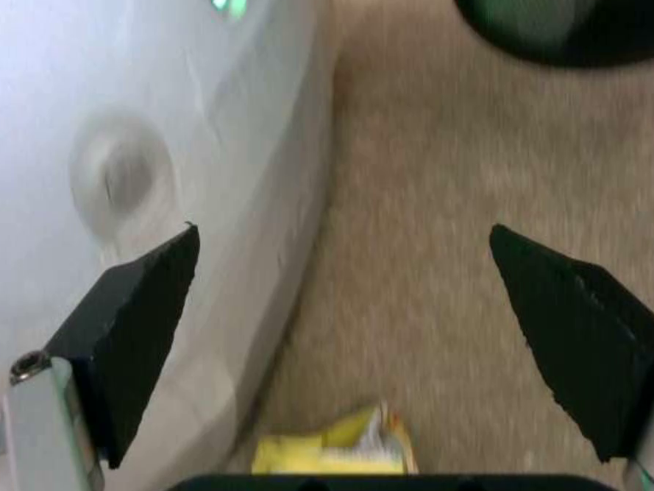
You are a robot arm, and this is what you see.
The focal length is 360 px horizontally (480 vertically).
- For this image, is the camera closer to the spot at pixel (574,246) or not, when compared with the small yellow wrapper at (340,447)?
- Nope.
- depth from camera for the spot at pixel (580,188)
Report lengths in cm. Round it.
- 31 centimetres.
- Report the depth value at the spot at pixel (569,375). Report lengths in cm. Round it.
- The depth is 9 centimetres.
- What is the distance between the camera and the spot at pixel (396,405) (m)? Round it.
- Its depth is about 0.26 metres.
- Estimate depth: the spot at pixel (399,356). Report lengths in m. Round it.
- Its depth is about 0.27 metres.
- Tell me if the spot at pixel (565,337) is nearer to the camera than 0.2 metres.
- Yep.
